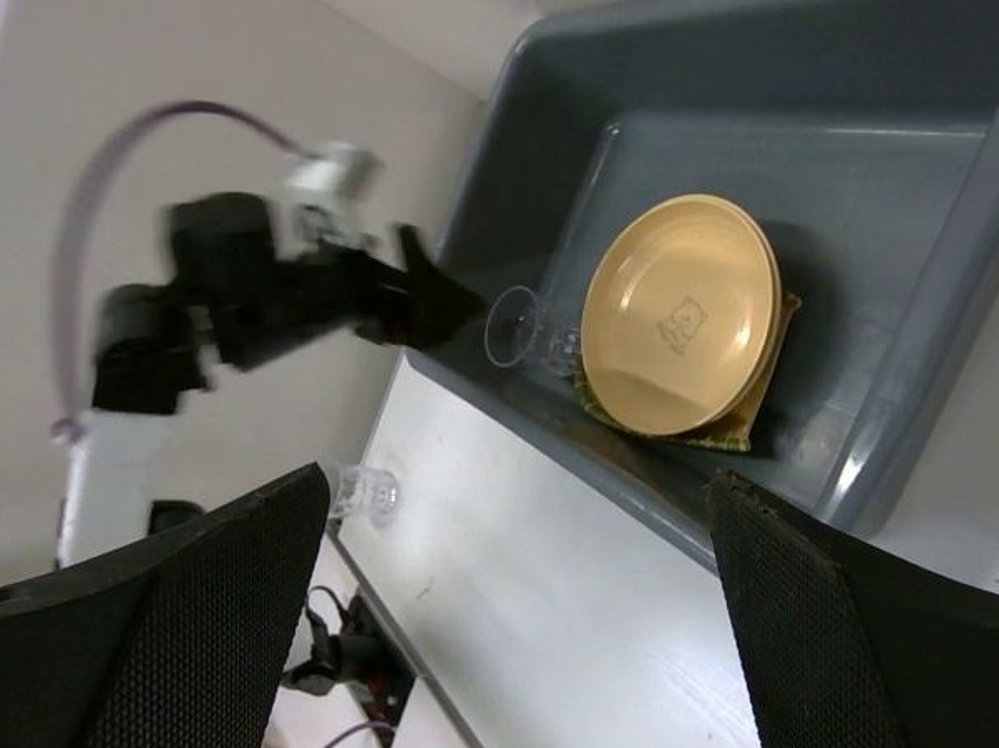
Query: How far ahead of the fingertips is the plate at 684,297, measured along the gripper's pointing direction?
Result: About 0.341 metres, forward only.
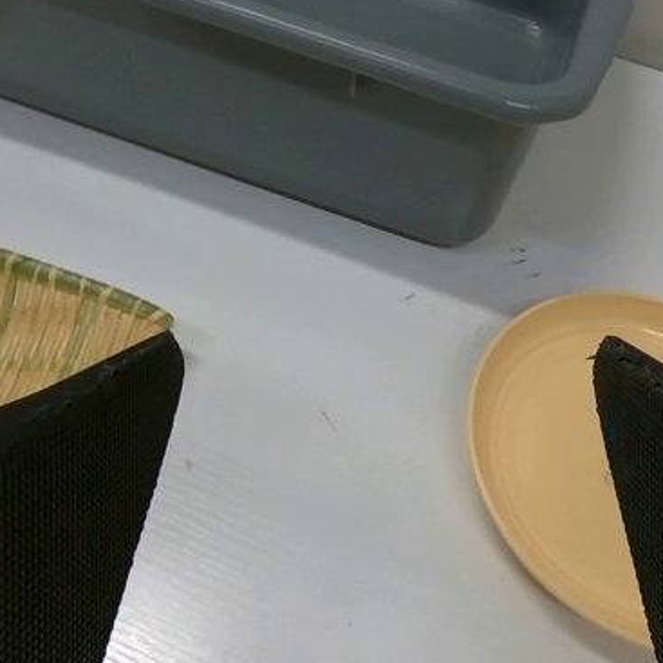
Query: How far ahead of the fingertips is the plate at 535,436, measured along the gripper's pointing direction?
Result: About 0.091 metres, forward only.
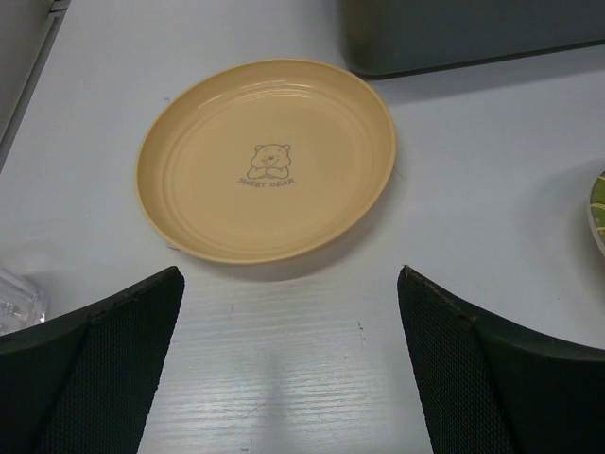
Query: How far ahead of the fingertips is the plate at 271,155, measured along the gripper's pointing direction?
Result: About 0.155 metres, forward only.
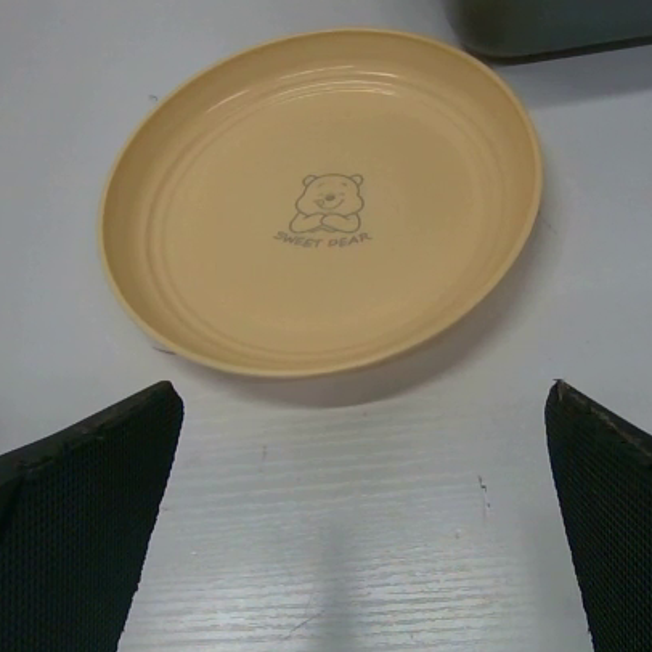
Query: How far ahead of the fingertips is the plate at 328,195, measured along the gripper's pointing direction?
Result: About 0.154 metres, forward only.
